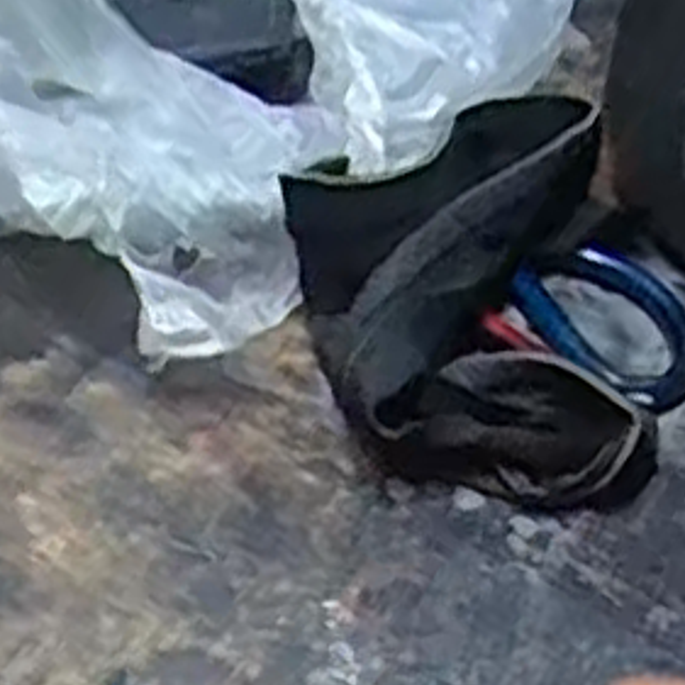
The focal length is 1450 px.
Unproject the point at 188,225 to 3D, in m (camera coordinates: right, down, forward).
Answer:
(-0.049, -0.037, 0.471)

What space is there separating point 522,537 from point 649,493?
0.148ft

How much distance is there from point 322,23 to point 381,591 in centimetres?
23.3

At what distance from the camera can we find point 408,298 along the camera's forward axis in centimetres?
42.8

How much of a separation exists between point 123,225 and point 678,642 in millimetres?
204

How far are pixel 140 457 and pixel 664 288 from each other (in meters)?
0.189

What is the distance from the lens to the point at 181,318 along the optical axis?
1.417 ft

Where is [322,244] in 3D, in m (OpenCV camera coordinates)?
(-0.006, -0.030, 0.459)

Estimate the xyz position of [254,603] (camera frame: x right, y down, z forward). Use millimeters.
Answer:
(-24, 70, 384)

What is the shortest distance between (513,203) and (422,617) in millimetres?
152

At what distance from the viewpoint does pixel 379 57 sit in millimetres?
541

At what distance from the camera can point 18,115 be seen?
42.6 centimetres

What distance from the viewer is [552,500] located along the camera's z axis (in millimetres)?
418

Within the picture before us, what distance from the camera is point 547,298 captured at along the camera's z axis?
48.2 centimetres

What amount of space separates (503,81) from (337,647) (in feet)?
0.876

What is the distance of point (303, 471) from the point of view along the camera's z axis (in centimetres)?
42.6

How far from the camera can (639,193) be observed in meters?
0.521

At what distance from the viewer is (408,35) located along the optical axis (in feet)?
1.861
